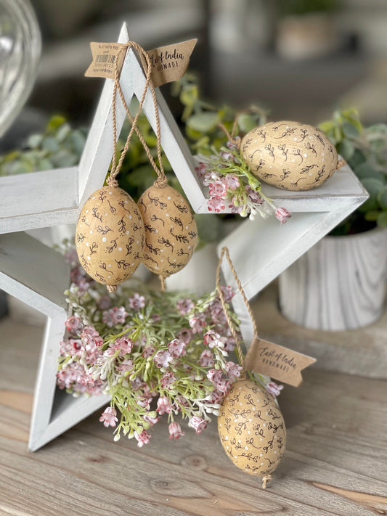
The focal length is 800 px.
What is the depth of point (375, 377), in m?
0.636
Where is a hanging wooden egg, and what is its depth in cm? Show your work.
Position in the image: (110, 236)
Endpoints: (110, 186), (110, 289)
Size in the image = 289 - 186 = 103 px
Actual size: about 6.2 cm
Depth = focal length * actual size / size in the image = 800 * 6.2 / 103 = 48.2 cm
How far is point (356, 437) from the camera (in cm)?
56.9
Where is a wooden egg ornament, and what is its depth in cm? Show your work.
Position in the image: (252, 429)
Endpoints: (240, 380), (265, 486)
Size in the image = sqrt((265 - 240)^2 + (486 - 380)^2) = 109 px
Actual size: about 6.9 cm
Depth = focal length * actual size / size in the image = 800 * 6.9 / 109 = 50.6 cm
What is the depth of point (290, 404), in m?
0.609
